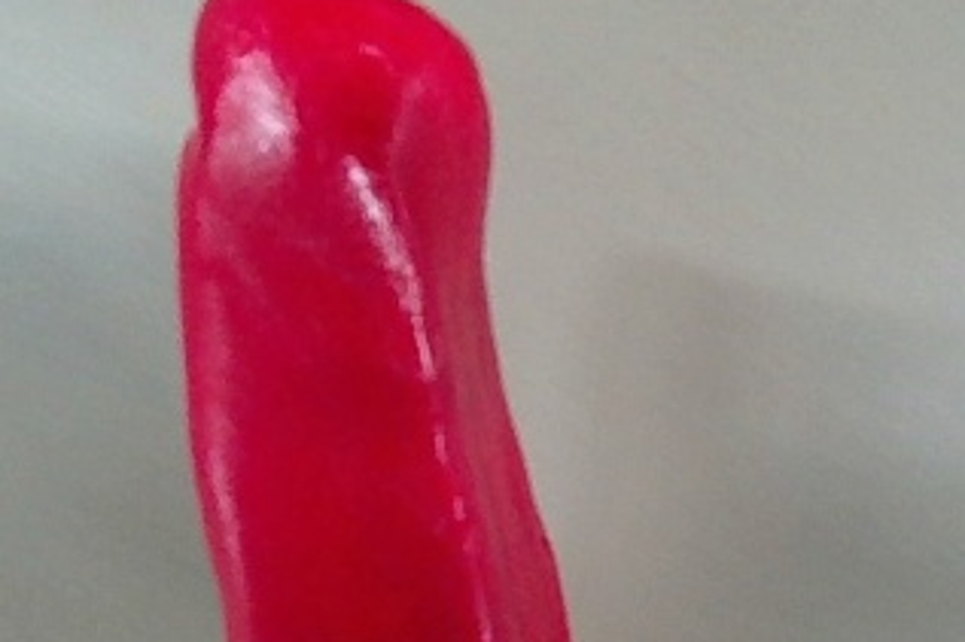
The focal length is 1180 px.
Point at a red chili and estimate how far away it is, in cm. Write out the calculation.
Pixel: (388, 585)
Edges: (217, 571), (547, 546)
Size in the image = sqrt((547 - 217)^2 + (571 - 546)^2) = 331 px
True size ≈ 3.2 cm
Depth = focal length * true size / size in the image = 1180 * 3.2 / 331 = 11.4 cm
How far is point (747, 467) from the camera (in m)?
0.220
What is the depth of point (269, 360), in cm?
9.8
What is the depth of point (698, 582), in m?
0.222
